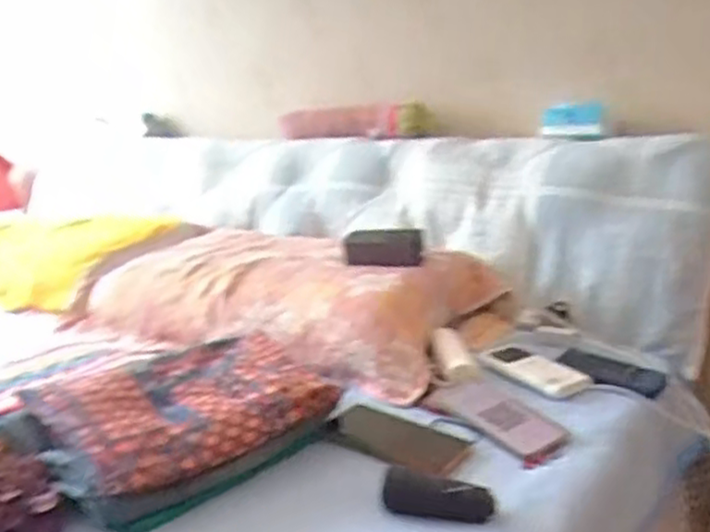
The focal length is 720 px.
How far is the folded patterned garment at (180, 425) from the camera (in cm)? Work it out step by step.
Opposite edges: (53, 443), (331, 383)
Physical size ≈ 31.8 cm
Size in the image = √((331 − 53)² + (443 − 383)²) = 284 px
Distance from the camera = focal length × physical size ÷ size in the image = 720 × 31.8 ÷ 284 = 80.6 cm
